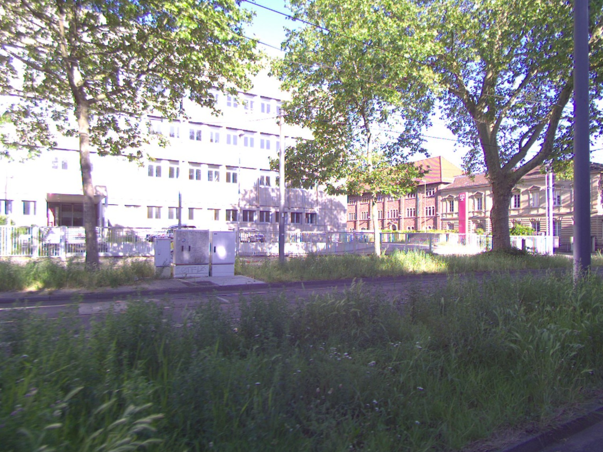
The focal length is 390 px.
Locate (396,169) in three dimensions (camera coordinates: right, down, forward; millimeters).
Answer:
(4245, -2413, 17727)

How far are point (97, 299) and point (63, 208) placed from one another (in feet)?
136

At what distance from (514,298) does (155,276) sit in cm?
969

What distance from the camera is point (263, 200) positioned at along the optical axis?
51143 mm

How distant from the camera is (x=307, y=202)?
54.8 meters

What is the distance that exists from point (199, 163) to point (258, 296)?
133ft

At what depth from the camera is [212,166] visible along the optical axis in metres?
48.1

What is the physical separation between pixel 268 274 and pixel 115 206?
35.9 metres

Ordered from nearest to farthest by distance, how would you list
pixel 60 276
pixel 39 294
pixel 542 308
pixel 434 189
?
pixel 542 308 → pixel 39 294 → pixel 60 276 → pixel 434 189

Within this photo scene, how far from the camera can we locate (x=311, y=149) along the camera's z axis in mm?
17608

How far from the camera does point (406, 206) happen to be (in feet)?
259

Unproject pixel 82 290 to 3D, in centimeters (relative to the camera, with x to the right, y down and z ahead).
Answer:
(-528, 148, 923)

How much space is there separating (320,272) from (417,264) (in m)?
5.18

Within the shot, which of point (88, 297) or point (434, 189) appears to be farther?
point (434, 189)

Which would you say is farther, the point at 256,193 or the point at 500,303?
the point at 256,193

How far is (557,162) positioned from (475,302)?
91.7 ft

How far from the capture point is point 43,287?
9297 millimetres

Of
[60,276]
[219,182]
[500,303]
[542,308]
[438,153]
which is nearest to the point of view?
[500,303]

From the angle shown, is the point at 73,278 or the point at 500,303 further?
the point at 73,278

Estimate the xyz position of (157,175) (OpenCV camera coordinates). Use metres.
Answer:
(-16.50, -5.53, 44.36)

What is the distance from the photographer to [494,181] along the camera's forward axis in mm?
22250

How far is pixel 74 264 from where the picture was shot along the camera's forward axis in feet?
34.8

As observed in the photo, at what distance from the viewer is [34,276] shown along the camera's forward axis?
10.1 m
